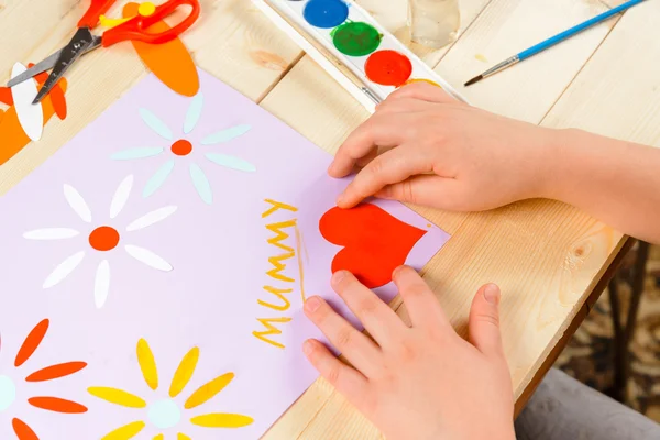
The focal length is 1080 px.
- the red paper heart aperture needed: 55 millimetres
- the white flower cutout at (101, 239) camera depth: 633 millimetres
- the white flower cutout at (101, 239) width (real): 89 millimetres
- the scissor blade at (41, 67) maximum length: 61 millimetres
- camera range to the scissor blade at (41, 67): 686 millimetres
